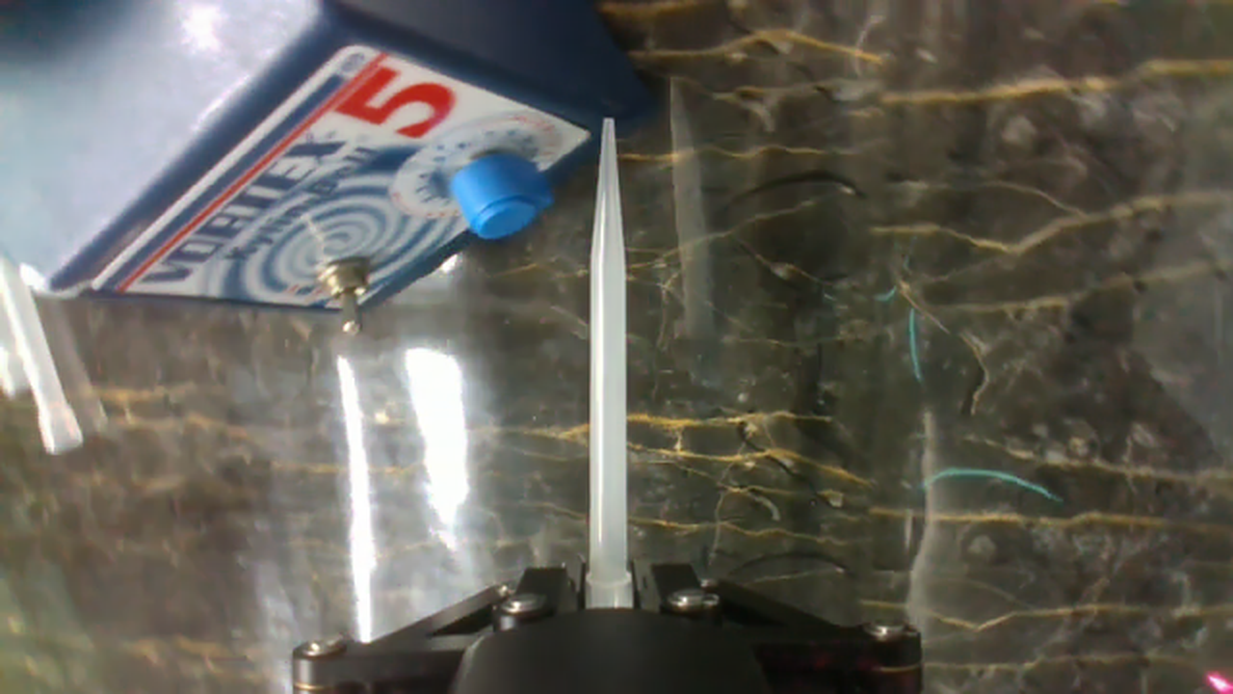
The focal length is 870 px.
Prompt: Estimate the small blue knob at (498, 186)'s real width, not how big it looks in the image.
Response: Approximately 23 millimeters.

